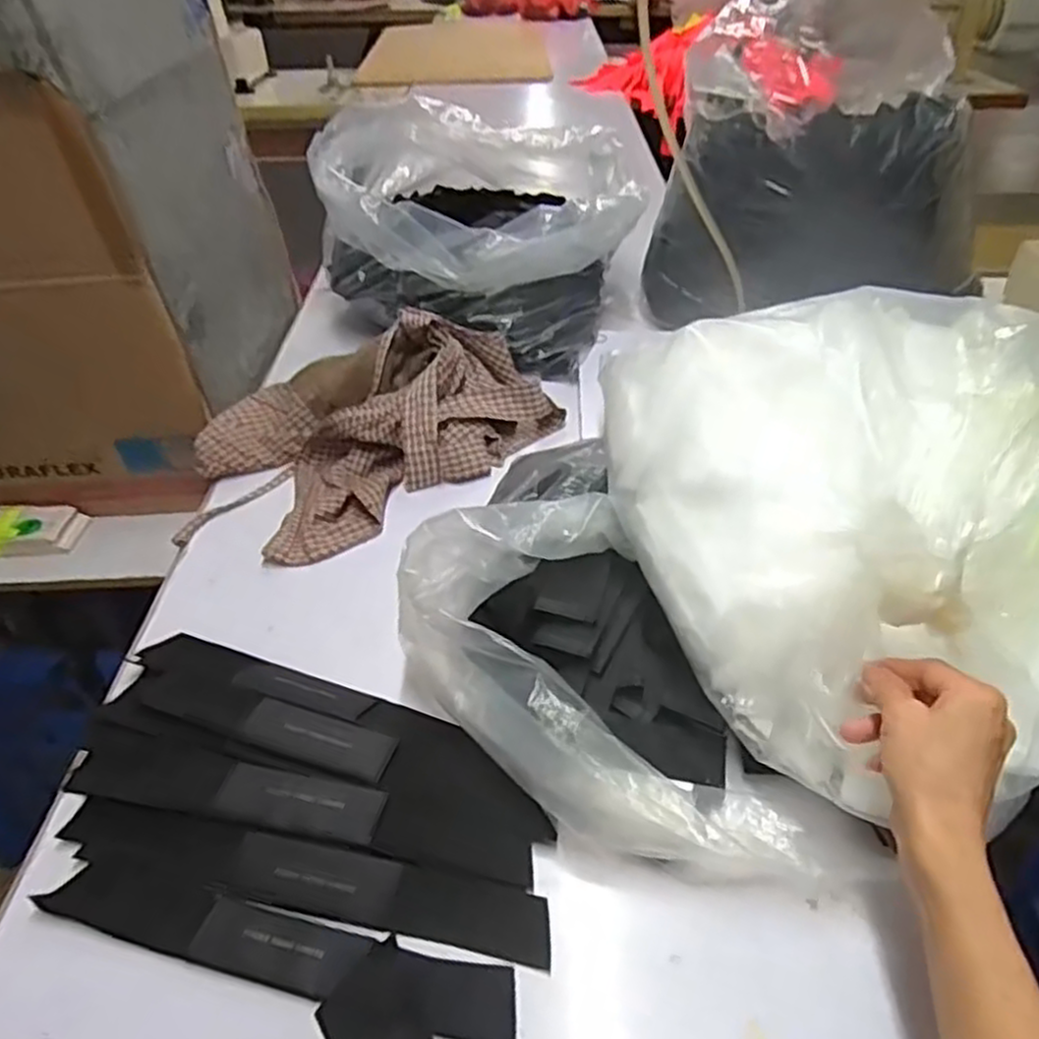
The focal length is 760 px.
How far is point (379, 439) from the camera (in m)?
0.753
